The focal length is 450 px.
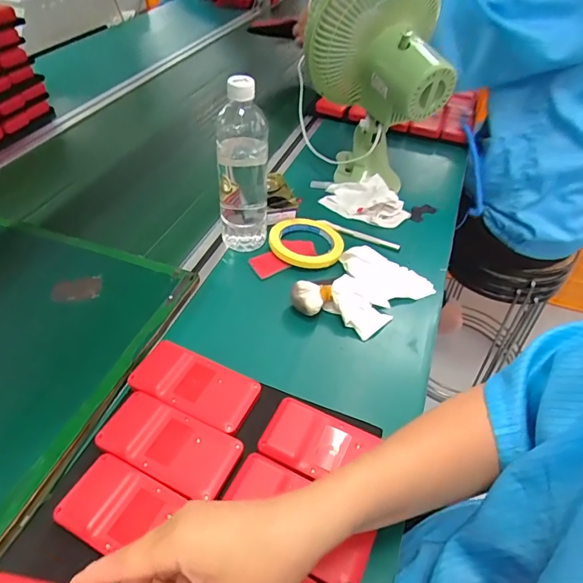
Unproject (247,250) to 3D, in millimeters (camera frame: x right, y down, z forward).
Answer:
(-62, -57, 629)

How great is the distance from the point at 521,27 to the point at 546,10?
0.165 ft

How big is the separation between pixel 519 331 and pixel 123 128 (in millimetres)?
1550

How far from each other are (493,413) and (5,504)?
1.317 feet

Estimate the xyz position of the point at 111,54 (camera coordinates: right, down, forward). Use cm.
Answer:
(-59.8, -78.5, 148.7)

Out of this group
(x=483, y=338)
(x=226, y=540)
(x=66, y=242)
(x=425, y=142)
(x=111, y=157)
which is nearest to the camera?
(x=226, y=540)

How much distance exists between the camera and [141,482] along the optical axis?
371 mm

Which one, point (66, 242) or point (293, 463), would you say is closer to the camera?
point (293, 463)

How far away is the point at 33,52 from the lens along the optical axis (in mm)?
1296

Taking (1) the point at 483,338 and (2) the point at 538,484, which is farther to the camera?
(1) the point at 483,338

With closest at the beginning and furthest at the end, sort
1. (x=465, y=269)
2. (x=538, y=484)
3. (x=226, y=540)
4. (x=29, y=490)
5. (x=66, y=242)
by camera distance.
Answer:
1. (x=226, y=540)
2. (x=538, y=484)
3. (x=29, y=490)
4. (x=66, y=242)
5. (x=465, y=269)

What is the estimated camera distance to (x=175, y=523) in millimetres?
258

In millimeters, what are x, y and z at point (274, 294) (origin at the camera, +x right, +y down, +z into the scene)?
(-22, 4, 581)

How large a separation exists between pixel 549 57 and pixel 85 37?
1292 millimetres

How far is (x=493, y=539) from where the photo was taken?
316mm

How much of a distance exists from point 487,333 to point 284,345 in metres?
1.204

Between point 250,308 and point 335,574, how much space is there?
310 millimetres

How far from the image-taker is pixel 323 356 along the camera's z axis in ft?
1.752

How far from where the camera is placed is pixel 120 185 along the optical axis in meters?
1.849

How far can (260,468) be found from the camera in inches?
15.22

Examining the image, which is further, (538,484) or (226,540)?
(538,484)

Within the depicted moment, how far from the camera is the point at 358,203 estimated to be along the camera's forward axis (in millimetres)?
716

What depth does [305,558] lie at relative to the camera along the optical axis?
25.7 centimetres
